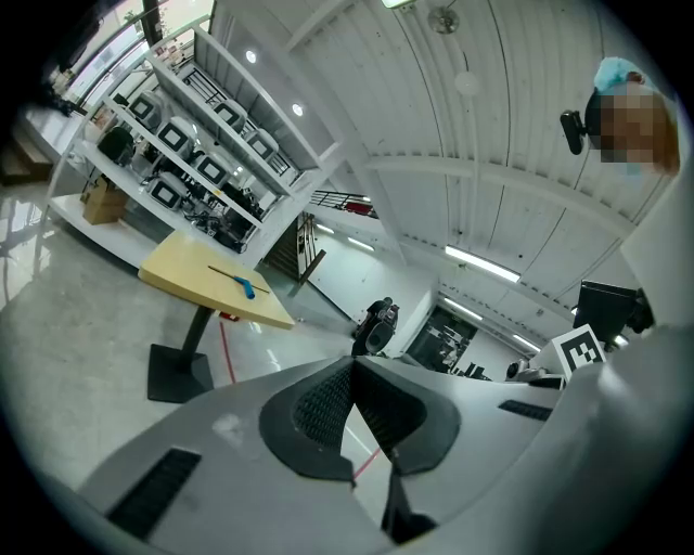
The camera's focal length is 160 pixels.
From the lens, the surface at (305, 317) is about 310 cm away.
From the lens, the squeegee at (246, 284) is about 66 cm away.
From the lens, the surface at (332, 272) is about 545 cm away.
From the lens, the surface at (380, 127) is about 165 cm away.
